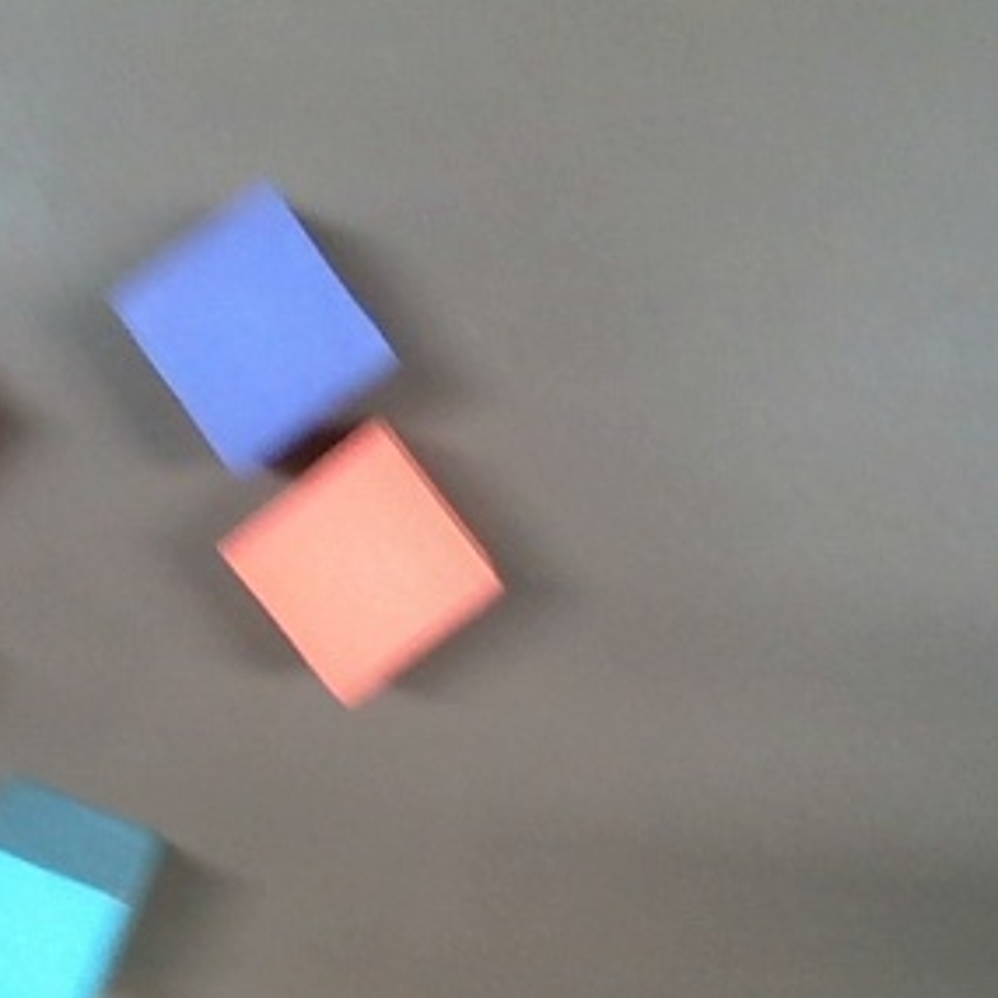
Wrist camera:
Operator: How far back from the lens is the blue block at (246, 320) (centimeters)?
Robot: Roughly 39.8 centimeters.
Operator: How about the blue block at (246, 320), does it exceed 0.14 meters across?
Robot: No.
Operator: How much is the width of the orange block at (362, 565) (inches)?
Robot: Roughly 2.4 inches.
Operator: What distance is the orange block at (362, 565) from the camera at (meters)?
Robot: Roughly 0.412 meters.
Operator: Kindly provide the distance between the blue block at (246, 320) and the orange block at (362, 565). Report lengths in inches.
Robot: Roughly 3.1 inches.
